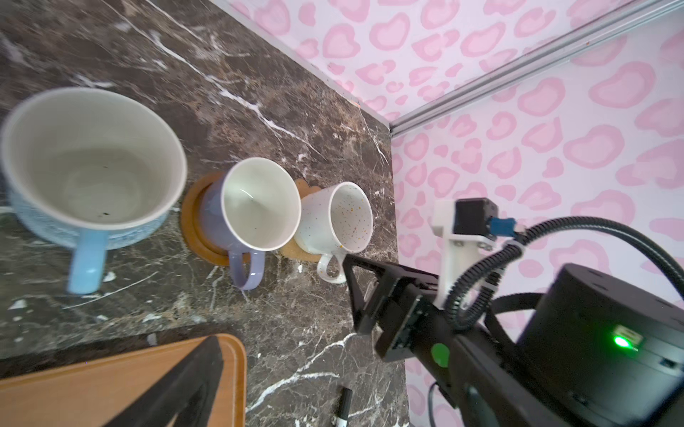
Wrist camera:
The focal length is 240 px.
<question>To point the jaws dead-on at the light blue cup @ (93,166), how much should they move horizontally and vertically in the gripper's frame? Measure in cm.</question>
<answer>21.3 cm to the left, 2.6 cm up</answer>
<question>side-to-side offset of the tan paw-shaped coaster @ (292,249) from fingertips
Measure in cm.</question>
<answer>5.7 cm to the left</answer>
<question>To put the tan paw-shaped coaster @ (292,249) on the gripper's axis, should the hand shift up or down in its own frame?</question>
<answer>down</answer>
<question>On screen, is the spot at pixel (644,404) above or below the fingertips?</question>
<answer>below</answer>
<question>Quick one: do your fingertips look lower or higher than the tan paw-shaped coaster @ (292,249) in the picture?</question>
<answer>lower</answer>
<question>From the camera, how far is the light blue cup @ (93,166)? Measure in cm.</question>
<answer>about 21.5 cm</answer>
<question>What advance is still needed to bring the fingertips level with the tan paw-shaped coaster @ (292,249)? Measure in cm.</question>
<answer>about 23.7 cm</answer>
